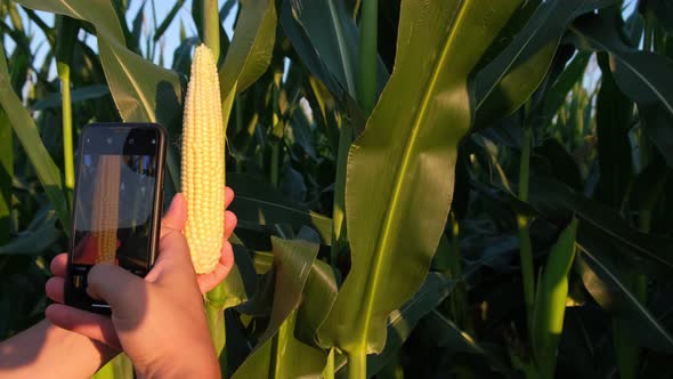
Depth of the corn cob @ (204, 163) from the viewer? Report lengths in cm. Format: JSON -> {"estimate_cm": 89.9}
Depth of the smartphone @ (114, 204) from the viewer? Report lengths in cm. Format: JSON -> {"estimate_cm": 87.9}
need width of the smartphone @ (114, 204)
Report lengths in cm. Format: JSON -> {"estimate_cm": 6.8}
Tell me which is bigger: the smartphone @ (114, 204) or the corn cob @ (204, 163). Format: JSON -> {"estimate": "corn cob"}
